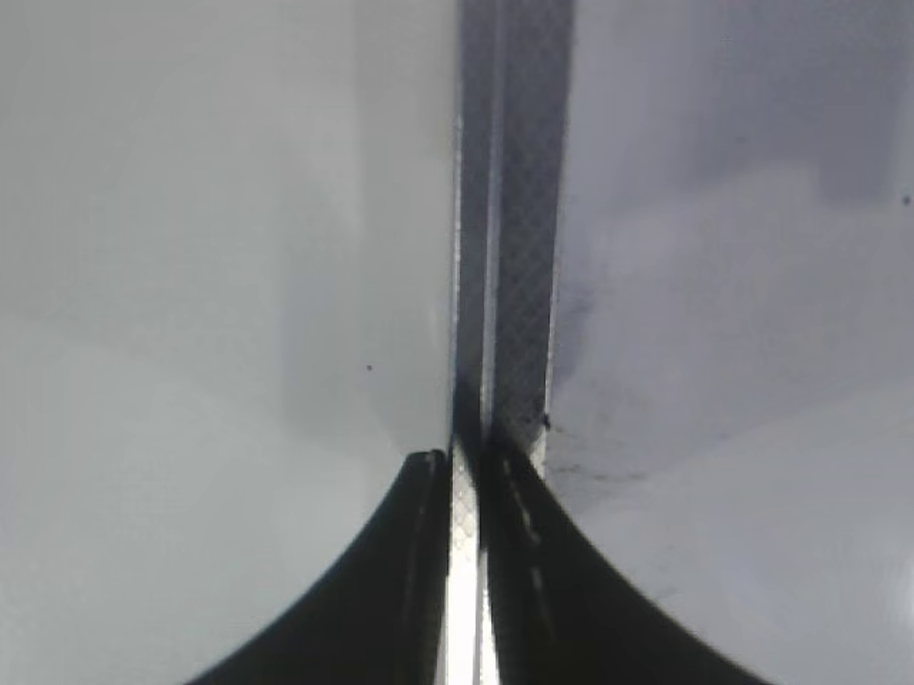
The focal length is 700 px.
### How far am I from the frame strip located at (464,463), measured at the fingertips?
1.3 centimeters.

